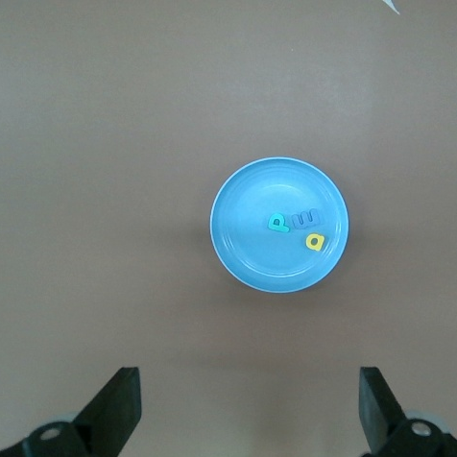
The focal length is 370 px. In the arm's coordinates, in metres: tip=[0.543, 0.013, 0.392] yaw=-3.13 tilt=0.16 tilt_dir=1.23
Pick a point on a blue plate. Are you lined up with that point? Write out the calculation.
Blue plate: at (278, 218)
Where the gripper would land: (282, 213)
Error right in the image ≈ -0.004 m
Error up in the image ≈ -0.007 m
Image right, in the arm's axes = (cos(yaw), sin(yaw)) = (cos(-3.13), sin(-3.13)) = (-1.000, -0.012)
Image up, in the arm's axes = (-sin(yaw), cos(yaw)) = (0.012, -1.000)
Move = error right × image right + error up × image up = -0.004 × (-1.000, -0.012) + (-0.007) × (0.012, -1.000) = (0.004, 0.007) m
Target = tip + move = (0.543, 0.013) + (0.004, 0.007) = (0.547, 0.020) m
Length of the move = √(0.004² + 0.007²) = 0.008 m
Lined up (within 0.02 m)? 0.008 < 0.02, so yes
